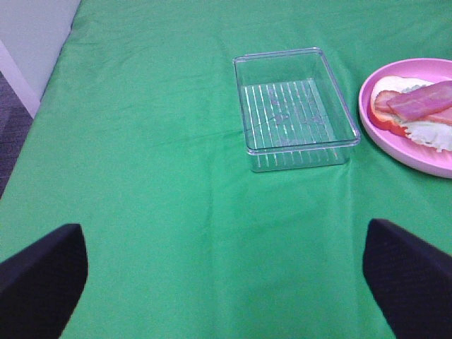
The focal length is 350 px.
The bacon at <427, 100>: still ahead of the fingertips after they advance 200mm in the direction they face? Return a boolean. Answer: true
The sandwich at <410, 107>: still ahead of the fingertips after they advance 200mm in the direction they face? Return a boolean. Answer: true
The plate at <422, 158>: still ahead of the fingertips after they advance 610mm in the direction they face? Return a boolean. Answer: false
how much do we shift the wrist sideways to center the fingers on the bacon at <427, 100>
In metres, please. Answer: right 0.260
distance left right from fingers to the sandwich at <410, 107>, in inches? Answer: right 9.5
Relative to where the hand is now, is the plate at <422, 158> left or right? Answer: right
